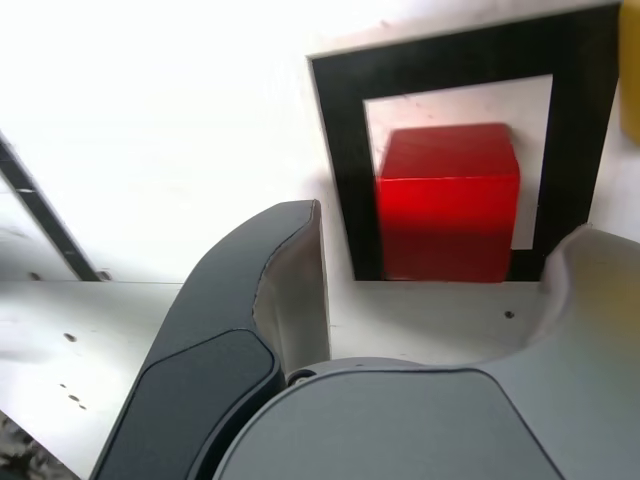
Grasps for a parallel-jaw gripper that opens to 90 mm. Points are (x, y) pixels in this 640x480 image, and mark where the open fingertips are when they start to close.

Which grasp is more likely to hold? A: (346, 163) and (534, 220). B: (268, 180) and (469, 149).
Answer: A

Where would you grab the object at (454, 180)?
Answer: [[359, 192], [536, 187]]

